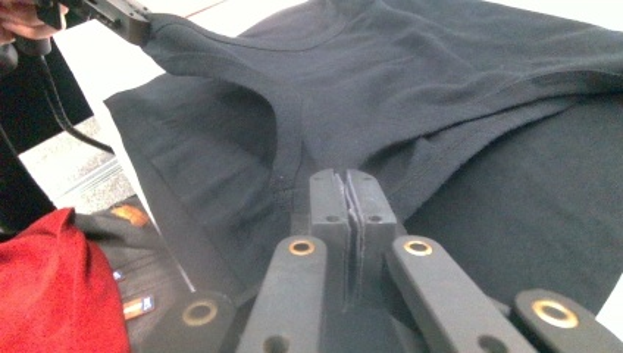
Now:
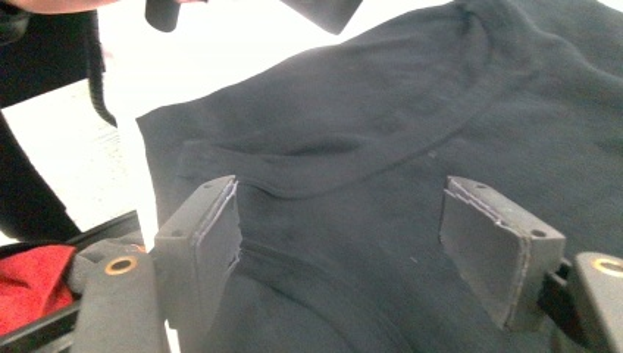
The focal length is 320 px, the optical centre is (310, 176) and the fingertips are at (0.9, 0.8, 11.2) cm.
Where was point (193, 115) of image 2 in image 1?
[143, 97]
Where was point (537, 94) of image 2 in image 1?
[361, 29]
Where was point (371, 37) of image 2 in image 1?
[263, 25]
